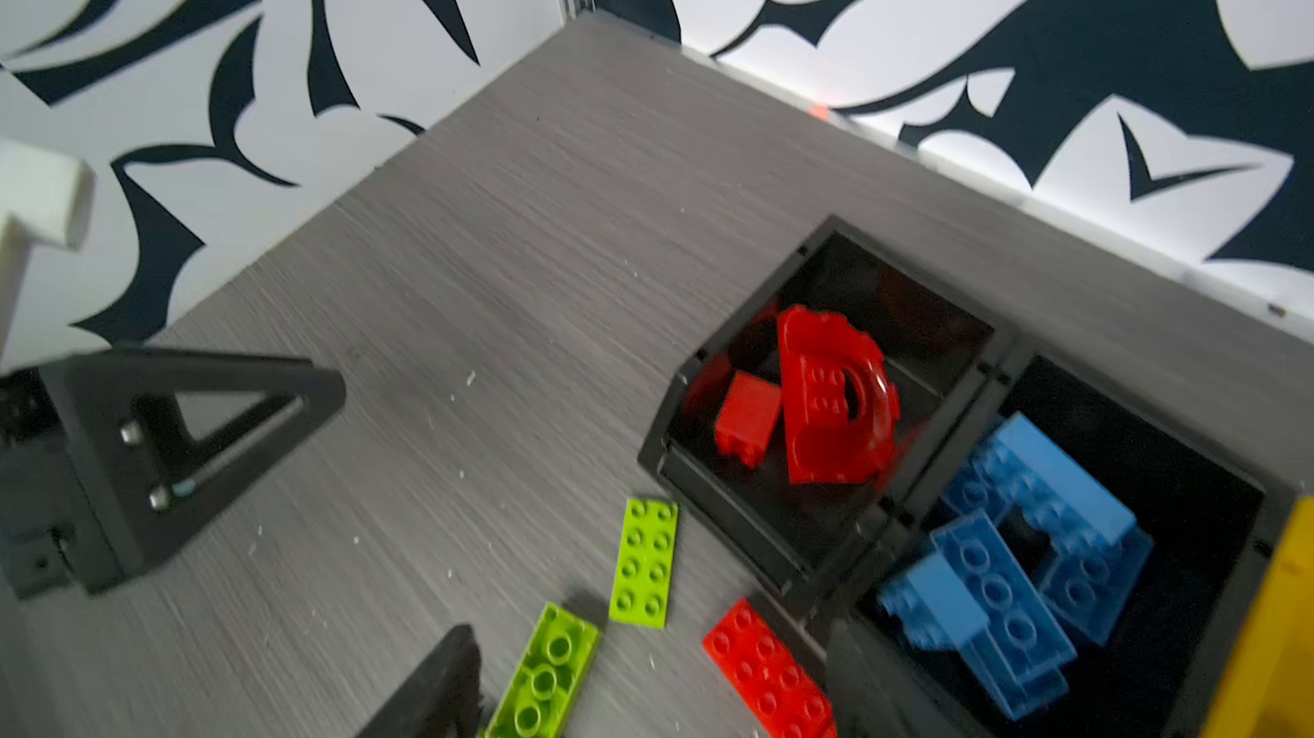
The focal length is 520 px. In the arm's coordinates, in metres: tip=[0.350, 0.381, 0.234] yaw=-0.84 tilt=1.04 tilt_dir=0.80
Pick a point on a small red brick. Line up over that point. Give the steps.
Small red brick: at (747, 415)
Going straight down, the gripper lands at: (705, 683)
Gap right in the picture: about 0.033 m
Gap up in the picture: about 0.127 m
Picture right, in the arm's axes = (cos(yaw), sin(yaw)) = (cos(-0.84), sin(-0.84)) = (0.667, -0.745)
Picture up, in the arm's axes = (-sin(yaw), cos(yaw)) = (0.745, 0.667)
Move = gap right * picture right + gap up * picture up = 0.033 * (0.667, -0.745) + 0.127 * (0.745, 0.667) = (0.117, 0.060) m
Target = tip + move = (0.350, 0.381) + (0.117, 0.060) = (0.467, 0.441) m
Length of the move = sqrt(0.117^2 + 0.060^2) = 0.131 m
Lined up already (within 0.02 m)? 0.131 >= 0.02, so no
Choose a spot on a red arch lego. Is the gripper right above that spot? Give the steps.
Red arch lego: at (832, 407)
Going straight down, the gripper lands at: (705, 683)
Gap right in the picture: about 0.082 m
Gap up in the picture: about 0.126 m
Picture right, in the arm's axes = (cos(yaw), sin(yaw)) = (cos(-0.84), sin(-0.84)) = (0.667, -0.745)
Picture up, in the arm's axes = (-sin(yaw), cos(yaw)) = (0.745, 0.667)
Move = gap right * picture right + gap up * picture up = 0.082 * (0.667, -0.745) + 0.126 * (0.745, 0.667) = (0.149, 0.023) m
Target = tip + move = (0.350, 0.381) + (0.149, 0.023) = (0.499, 0.404) m
Length of the move = sqrt(0.149^2 + 0.023^2) = 0.151 m
Lined up (within 0.02 m)? 0.151 >= 0.02, so no
